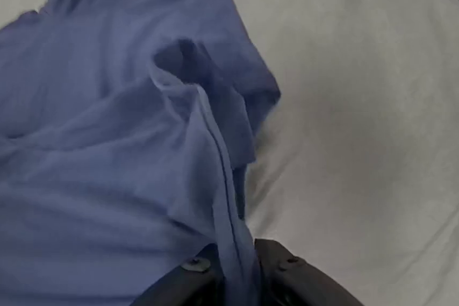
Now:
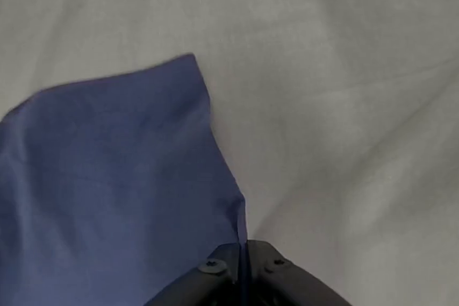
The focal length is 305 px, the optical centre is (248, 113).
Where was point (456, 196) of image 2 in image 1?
out of view
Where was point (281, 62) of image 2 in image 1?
out of view
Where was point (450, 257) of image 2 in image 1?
out of view
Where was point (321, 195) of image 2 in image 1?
out of view
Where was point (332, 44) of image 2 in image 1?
out of view
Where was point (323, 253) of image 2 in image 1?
out of view
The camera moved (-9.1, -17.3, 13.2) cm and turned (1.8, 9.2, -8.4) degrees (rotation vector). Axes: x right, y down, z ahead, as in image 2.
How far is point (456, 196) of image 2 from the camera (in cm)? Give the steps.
Match in image 1: out of view, so can't triangulate
Depth by eye ≈ 14.8 cm
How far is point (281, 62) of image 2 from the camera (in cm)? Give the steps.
Match in image 1: out of view, so can't triangulate
Depth by eye ≈ 17.8 cm
